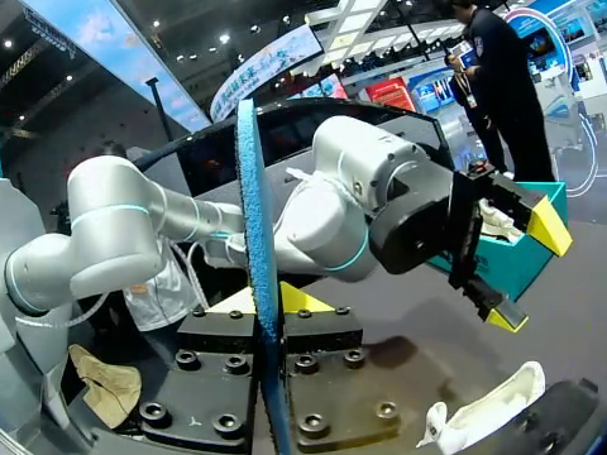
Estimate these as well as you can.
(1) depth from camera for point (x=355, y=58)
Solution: ~20 feet.
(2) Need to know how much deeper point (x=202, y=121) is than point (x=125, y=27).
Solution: ~9 feet.
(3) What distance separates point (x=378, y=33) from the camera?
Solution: ~19 feet.
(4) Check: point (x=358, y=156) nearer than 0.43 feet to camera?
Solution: No.
